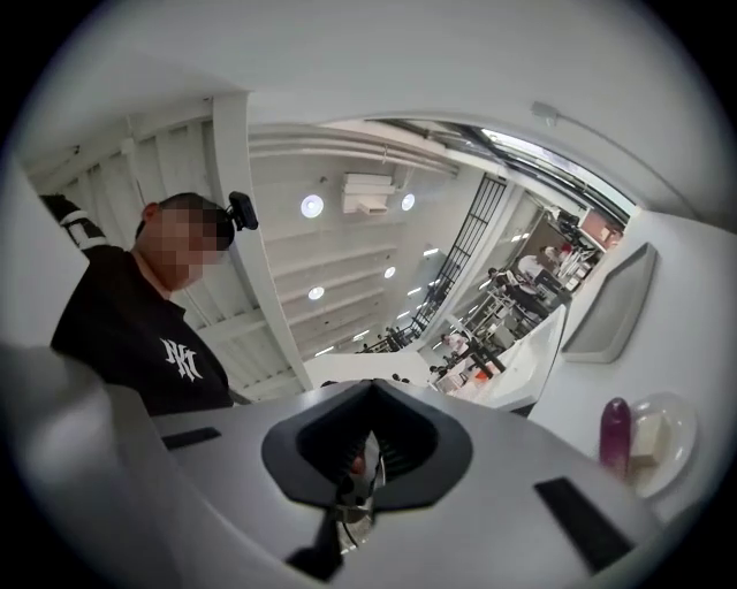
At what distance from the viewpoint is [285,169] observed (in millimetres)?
2774

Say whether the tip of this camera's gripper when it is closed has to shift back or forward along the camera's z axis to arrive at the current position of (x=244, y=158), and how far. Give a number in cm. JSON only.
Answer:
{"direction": "forward", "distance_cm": 65.7}

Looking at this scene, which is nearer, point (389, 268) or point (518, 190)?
point (518, 190)

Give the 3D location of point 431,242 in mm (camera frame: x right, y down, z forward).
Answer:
(2057, -1869, 5782)

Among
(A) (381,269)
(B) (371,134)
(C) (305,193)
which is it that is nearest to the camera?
(B) (371,134)

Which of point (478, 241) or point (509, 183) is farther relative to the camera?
point (478, 241)

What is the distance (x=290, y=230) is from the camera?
145.62 inches

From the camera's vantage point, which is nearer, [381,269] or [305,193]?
[305,193]

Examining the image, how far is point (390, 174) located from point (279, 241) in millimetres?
3308

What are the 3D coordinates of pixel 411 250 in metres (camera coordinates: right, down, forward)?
(1.381, -1.595, 5.935)

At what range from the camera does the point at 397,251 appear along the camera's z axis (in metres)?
6.10

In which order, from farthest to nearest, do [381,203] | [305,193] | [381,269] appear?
[381,269]
[381,203]
[305,193]

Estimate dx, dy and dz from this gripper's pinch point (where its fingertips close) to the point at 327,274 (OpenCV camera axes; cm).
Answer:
(-133.3, -68.9, 500.6)

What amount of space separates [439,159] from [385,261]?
3.62 meters

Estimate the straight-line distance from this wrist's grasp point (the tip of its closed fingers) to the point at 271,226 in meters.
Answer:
4.25

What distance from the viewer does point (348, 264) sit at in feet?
17.41

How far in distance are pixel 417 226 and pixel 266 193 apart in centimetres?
452.4

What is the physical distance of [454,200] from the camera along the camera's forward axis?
4.64 m

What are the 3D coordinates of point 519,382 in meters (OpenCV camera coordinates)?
(0.567, 0.335, 0.510)

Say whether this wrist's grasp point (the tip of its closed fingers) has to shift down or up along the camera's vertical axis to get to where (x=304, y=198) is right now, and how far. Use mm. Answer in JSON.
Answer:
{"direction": "up", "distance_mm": 2184}

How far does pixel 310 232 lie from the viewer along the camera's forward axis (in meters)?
4.01

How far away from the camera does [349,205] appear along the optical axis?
3961 millimetres

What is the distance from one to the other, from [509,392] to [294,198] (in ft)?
14.10

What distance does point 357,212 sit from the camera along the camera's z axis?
4.34m

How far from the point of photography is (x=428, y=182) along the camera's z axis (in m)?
4.57

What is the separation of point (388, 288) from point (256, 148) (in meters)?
5.92

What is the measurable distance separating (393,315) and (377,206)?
180.38 inches
